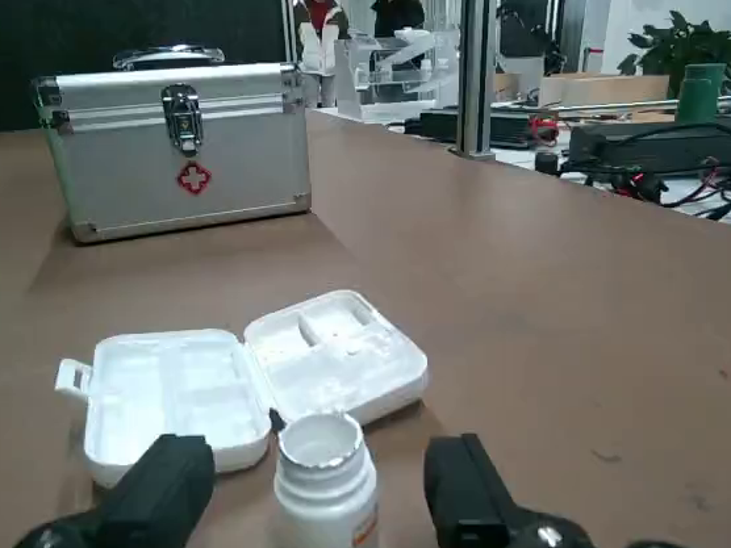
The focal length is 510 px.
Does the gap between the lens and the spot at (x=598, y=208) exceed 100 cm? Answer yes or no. No.
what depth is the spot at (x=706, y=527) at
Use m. Looks like 0.184 m.
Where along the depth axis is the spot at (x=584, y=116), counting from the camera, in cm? Maybe 122.2 cm.
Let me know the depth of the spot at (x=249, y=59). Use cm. Roughly 166.6 cm from the viewpoint.
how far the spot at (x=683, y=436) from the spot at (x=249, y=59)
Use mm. ~1715 mm
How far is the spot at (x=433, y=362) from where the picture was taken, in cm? 29.1 cm.
